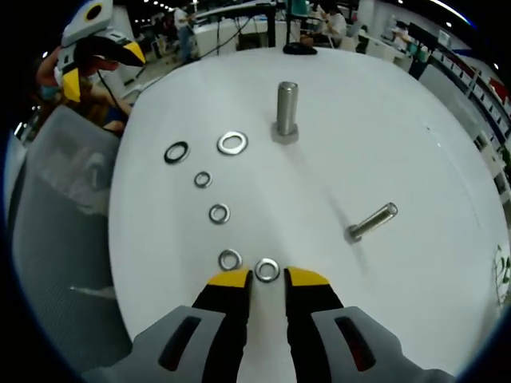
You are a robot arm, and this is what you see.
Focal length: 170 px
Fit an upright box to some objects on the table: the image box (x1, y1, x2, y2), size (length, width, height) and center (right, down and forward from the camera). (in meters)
- silver metal bolt: [348, 203, 398, 240]; [0.012, 0.009, 0.059]; [0.080, 0.024, 0.101] m

